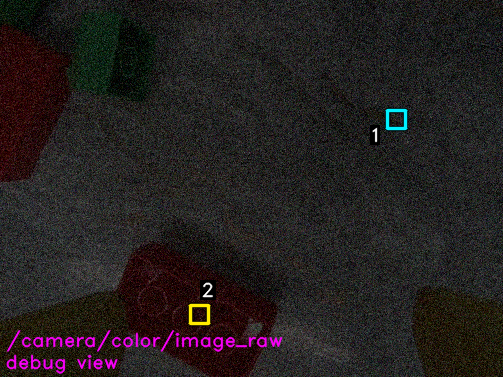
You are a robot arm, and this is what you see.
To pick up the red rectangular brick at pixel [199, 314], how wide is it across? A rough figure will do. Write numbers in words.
thirty-six millimetres
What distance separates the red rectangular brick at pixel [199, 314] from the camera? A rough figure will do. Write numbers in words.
one hundred fifty-seven millimetres
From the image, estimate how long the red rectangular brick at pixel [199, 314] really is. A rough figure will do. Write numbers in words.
sixty-four millimetres
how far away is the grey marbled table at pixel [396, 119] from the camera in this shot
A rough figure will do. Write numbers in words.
one hundred sixty-four millimetres
